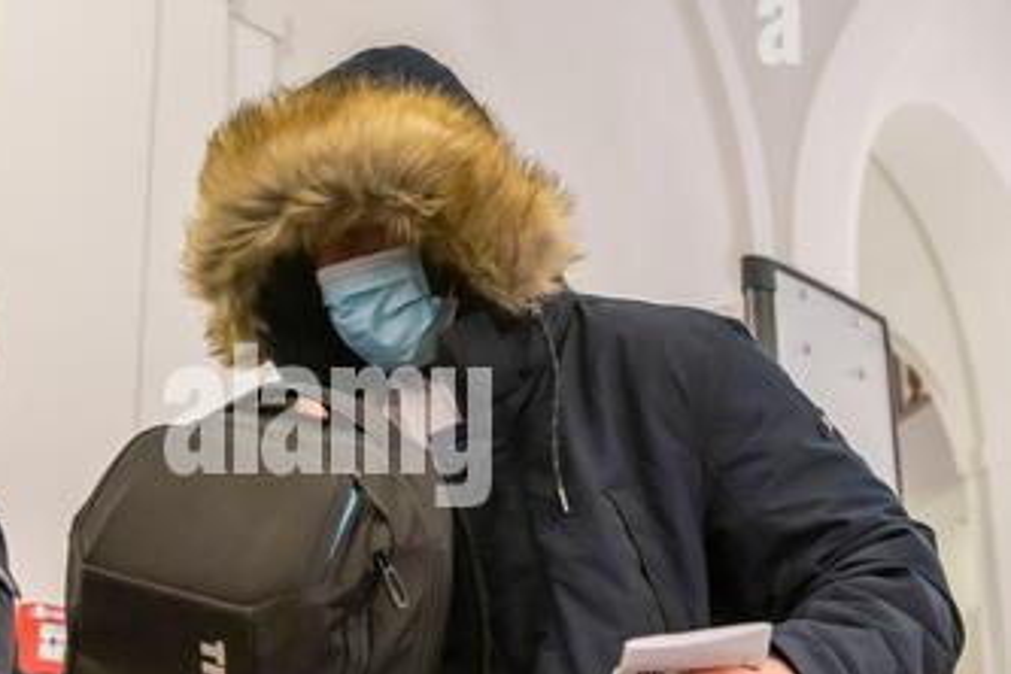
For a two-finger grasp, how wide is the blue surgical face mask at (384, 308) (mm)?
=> ~144 mm
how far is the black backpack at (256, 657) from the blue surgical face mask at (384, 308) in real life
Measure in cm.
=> ~50.2 cm
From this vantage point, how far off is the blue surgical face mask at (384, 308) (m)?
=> ~2.135 m
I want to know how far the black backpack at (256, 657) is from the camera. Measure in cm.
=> ~178.5 cm
